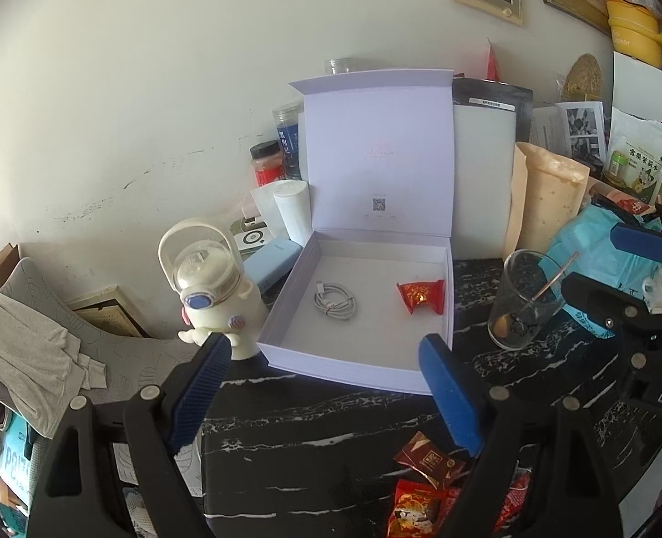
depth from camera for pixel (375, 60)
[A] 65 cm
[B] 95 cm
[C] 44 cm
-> C
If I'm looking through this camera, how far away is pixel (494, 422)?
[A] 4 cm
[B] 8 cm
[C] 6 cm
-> C
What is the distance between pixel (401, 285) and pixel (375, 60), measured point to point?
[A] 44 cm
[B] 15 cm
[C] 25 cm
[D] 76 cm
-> A
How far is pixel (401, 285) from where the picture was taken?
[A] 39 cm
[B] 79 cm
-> A
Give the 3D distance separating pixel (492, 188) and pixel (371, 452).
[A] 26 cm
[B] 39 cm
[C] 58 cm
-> B
